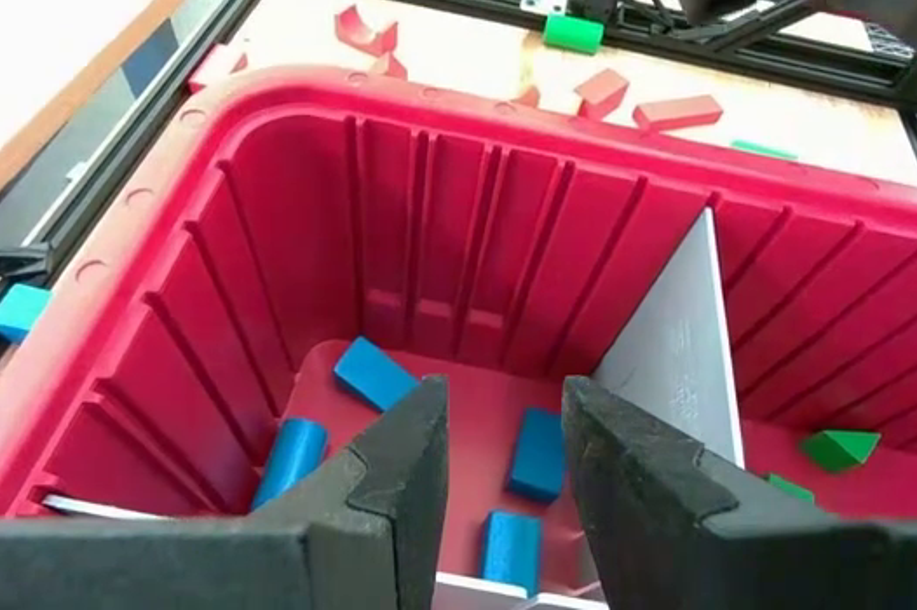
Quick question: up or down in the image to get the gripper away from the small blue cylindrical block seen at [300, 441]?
up
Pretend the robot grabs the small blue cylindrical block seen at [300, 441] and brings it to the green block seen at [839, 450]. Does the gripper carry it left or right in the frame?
right
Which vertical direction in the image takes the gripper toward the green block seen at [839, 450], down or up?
down
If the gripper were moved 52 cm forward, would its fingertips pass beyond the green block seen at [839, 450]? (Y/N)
Y
